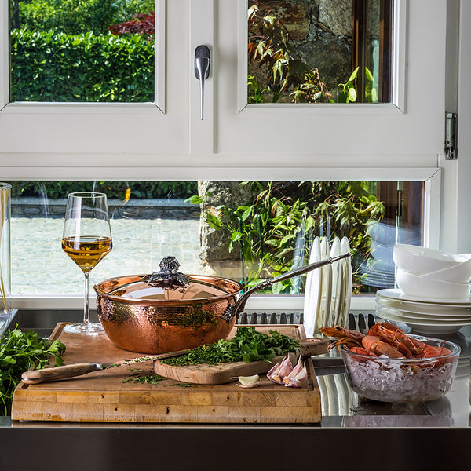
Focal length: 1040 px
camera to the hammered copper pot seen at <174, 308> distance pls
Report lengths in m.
about 1.593 m
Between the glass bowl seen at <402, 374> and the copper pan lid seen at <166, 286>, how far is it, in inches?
about 16.9 in
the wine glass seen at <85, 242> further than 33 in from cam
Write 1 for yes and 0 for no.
1
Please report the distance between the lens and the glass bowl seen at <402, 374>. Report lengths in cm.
about 149.4 cm
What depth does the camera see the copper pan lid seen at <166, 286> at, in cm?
about 170.9 cm
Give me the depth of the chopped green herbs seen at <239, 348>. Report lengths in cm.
about 157.3 cm
